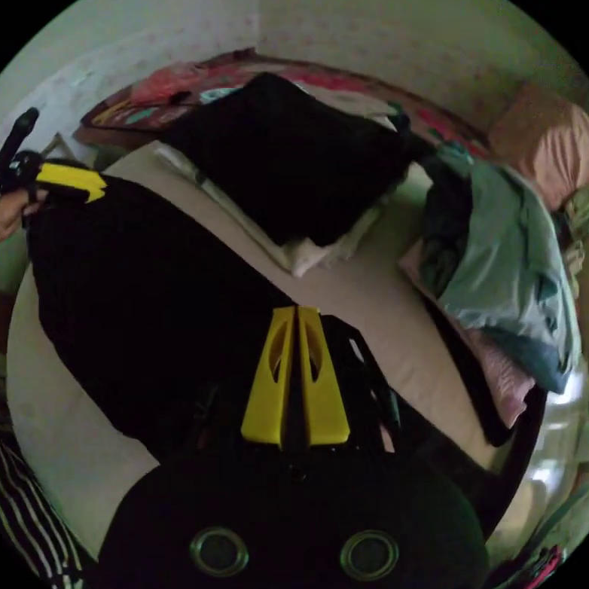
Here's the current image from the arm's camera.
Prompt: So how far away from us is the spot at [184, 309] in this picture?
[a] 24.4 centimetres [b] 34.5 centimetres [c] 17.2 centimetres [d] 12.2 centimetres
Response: a

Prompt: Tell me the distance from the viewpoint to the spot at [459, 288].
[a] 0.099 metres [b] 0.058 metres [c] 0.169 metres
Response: c

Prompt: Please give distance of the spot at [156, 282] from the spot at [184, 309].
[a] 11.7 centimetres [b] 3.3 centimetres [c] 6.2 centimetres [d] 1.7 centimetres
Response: c

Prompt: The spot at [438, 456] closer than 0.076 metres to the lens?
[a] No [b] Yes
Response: a

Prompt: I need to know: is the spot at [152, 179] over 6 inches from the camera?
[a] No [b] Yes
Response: b

